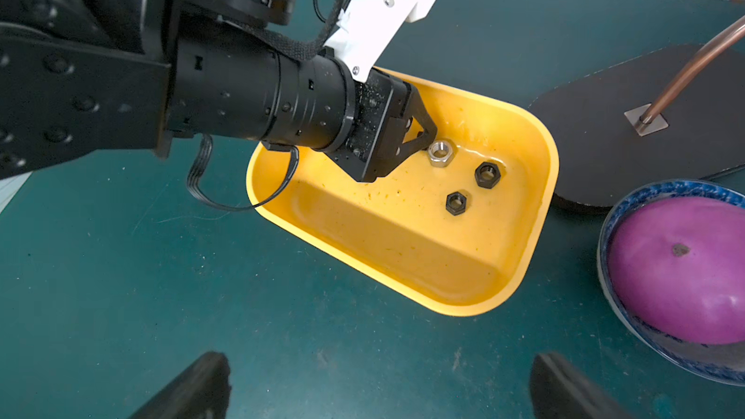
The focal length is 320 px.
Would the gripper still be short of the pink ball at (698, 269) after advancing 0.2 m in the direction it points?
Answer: no
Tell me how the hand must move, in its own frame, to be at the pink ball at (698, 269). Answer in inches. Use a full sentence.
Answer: The fingertips will meet the pink ball at (698, 269) after a gripper-frame move of 7.4 in right, 1.2 in down and 3.3 in forward.
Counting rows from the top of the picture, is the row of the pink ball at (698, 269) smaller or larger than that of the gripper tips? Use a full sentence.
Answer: The row number is smaller for the pink ball at (698, 269).
